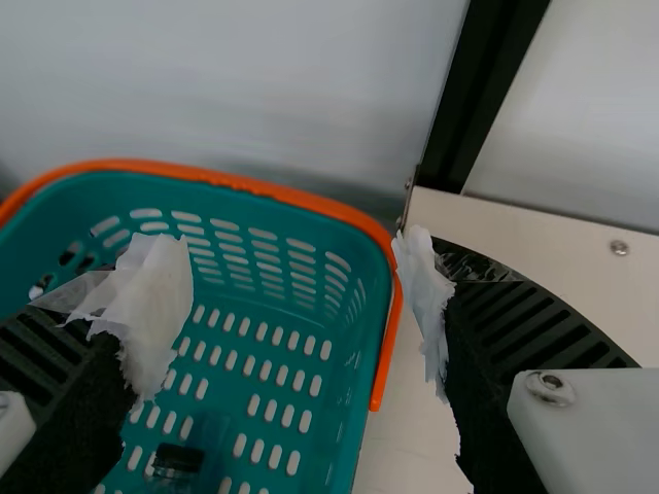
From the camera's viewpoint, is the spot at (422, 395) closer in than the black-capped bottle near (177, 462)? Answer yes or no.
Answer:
yes
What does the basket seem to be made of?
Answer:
It seems to be made of plastic.
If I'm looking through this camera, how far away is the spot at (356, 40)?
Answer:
~289 mm
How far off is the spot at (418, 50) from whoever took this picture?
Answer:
~283 mm
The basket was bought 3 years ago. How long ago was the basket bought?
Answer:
3 years ago
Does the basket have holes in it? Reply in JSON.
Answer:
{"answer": "yes"}
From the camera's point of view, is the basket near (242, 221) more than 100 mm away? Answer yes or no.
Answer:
yes
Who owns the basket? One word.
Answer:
Unknown
